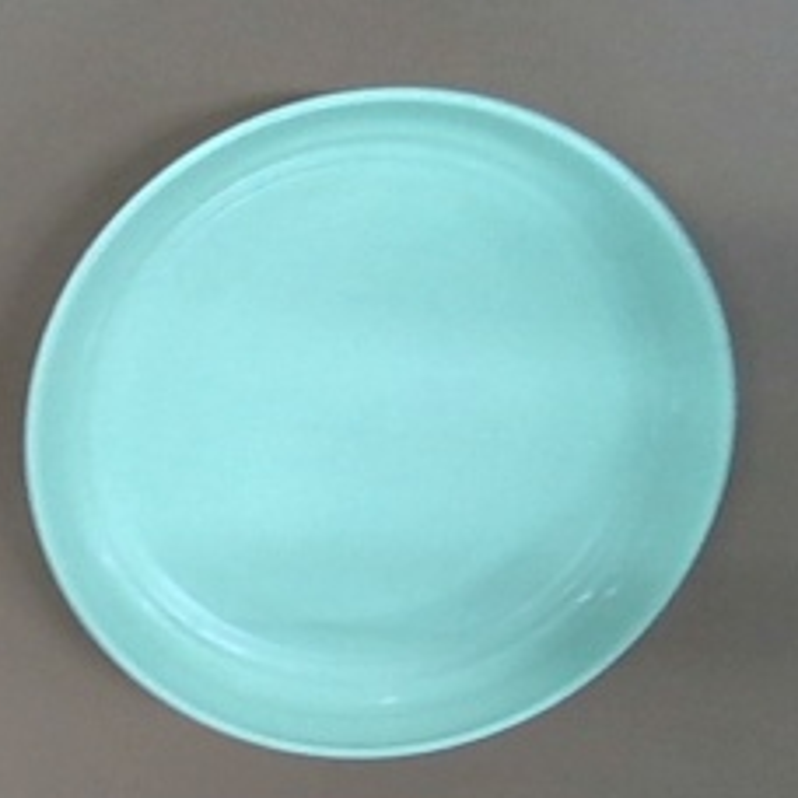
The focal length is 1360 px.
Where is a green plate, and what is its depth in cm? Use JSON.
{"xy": [379, 414], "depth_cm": 39.7}
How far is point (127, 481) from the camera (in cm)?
40.1
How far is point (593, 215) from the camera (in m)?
0.364
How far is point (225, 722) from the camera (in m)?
0.414
